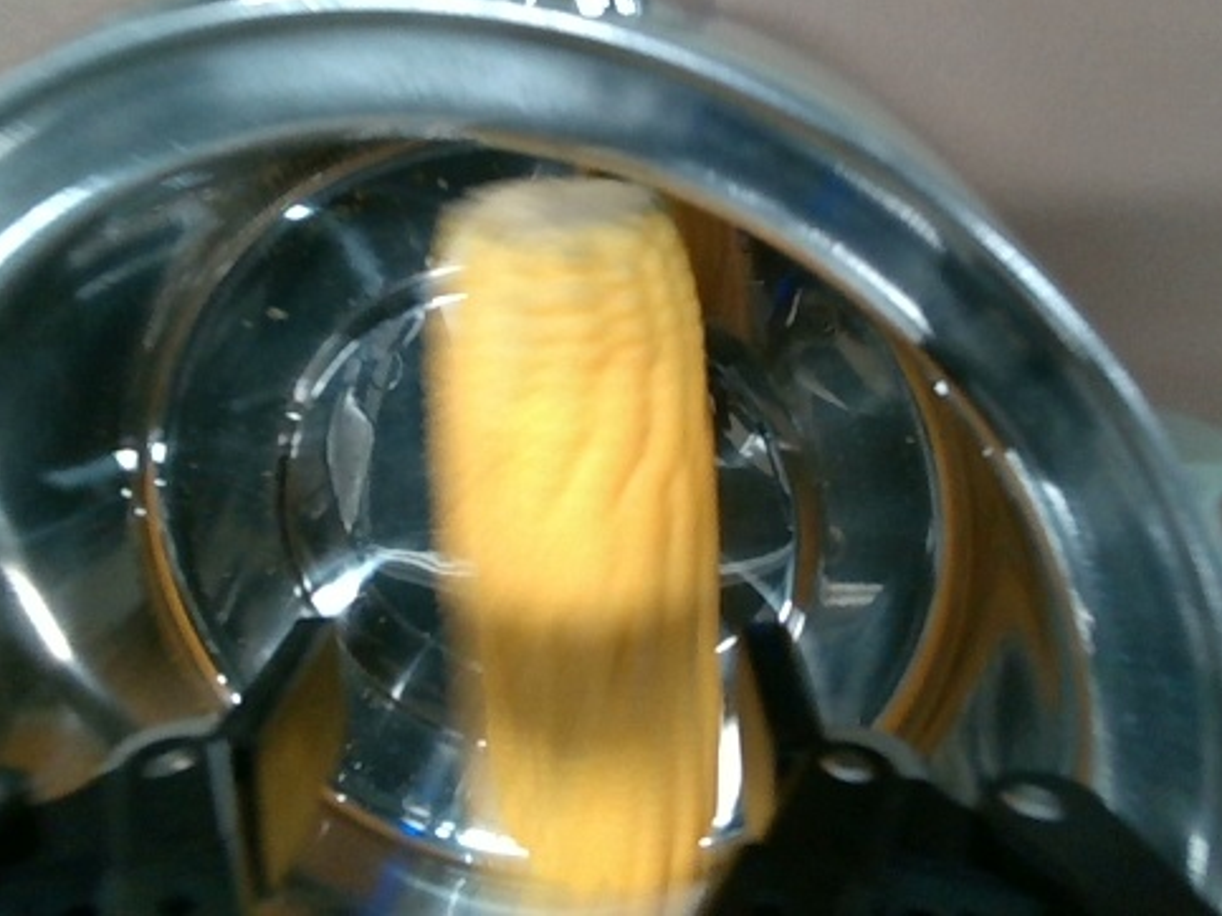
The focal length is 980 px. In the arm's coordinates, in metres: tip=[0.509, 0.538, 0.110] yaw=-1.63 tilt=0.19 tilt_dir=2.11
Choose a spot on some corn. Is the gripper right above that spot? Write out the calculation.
Corn: pixel (573, 522)
Where the gripper would land: (546, 661)
Error right in the picture: about 0.005 m
Error up in the picture: about 0.026 m
Picture right, in the arm's axes = (cos(yaw), sin(yaw)) = (cos(-1.63), sin(-1.63)) = (-0.059, -0.998)
Picture up, in the arm's axes = (-sin(yaw), cos(yaw)) = (0.998, -0.059)
Move = error right * picture right + error up * picture up = 0.005 * (-0.059, -0.998) + 0.026 * (0.998, -0.059) = (0.026, -0.007) m
Goal = tip + move = (0.509, 0.538) + (0.026, -0.007) = (0.535, 0.531) m
Length of the move = sqrt(0.026^2 + (-0.007)^2) = 0.027 m
Lined up (within 0.02 m)? 0.027 >= 0.02, so no
